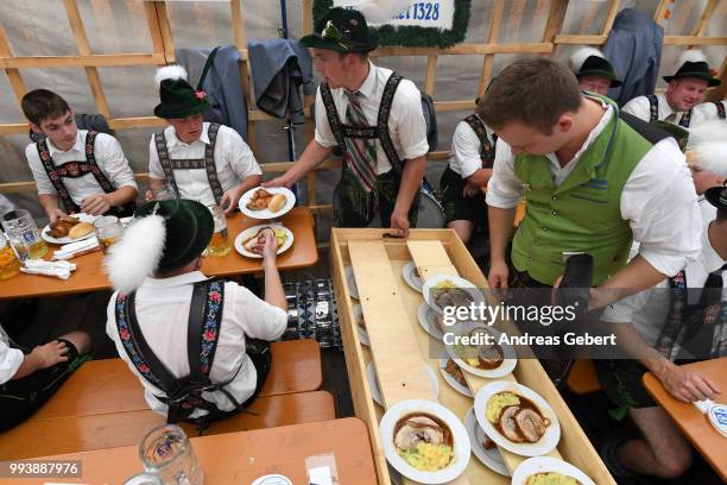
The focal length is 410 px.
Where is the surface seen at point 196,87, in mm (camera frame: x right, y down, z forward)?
(-1116, -1036, 2740)

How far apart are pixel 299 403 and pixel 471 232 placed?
6.59 ft

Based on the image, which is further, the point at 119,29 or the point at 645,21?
the point at 645,21

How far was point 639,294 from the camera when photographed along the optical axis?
180 centimetres

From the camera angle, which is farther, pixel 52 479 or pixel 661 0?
pixel 661 0

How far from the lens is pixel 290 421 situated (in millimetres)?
1670

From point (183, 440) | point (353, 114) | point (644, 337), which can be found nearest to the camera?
point (183, 440)

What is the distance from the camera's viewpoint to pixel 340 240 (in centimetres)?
213

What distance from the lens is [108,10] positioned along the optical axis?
2.57 metres

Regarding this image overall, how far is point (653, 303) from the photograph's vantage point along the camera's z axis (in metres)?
1.85

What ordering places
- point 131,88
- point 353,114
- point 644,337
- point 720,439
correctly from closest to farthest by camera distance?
point 720,439 → point 644,337 → point 353,114 → point 131,88

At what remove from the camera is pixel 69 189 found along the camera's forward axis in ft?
9.30

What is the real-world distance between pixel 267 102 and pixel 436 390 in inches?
85.4

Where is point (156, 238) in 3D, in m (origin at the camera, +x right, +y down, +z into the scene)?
(-0.61, -0.01, 1.20)

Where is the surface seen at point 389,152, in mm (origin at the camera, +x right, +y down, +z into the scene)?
(151, -530, 2424)

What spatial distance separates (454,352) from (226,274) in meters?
1.14

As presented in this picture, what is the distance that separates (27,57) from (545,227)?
3.18 m

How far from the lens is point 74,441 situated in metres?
1.61

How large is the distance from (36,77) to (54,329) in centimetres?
174

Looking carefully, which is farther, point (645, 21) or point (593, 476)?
point (645, 21)

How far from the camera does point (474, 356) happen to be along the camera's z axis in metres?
1.55

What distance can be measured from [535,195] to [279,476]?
1408mm

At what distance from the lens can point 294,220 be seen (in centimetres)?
241
